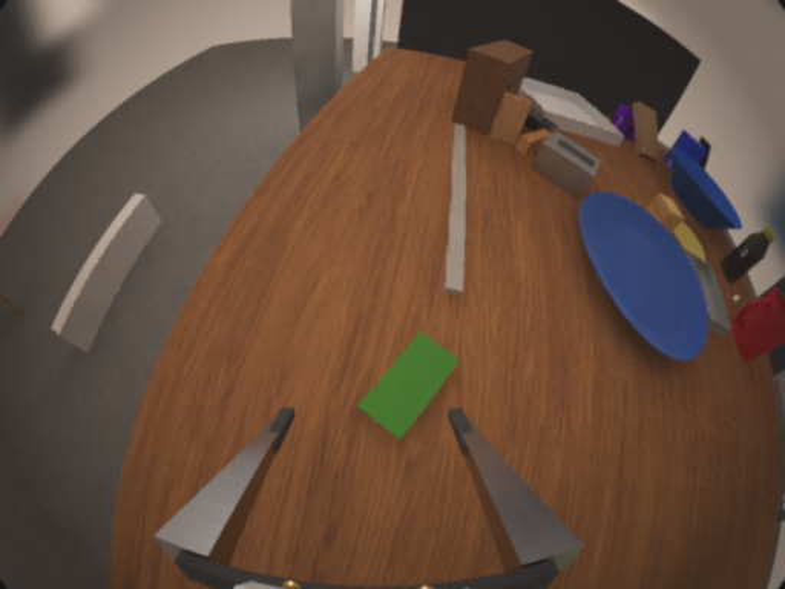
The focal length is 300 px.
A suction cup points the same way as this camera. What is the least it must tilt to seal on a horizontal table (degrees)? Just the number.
30
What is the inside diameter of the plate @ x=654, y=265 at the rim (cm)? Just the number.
23
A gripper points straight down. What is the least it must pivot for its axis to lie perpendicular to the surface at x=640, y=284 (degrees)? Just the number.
0
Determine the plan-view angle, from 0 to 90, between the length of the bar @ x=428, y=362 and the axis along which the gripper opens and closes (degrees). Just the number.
50
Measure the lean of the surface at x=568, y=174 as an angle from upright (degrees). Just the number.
0
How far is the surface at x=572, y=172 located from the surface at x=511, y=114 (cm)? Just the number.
11
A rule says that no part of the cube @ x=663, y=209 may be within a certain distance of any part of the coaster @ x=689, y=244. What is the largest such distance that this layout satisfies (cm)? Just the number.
2
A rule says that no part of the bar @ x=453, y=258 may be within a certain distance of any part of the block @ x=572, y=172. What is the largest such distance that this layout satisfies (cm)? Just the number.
9
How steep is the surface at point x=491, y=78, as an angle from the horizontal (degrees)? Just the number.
90
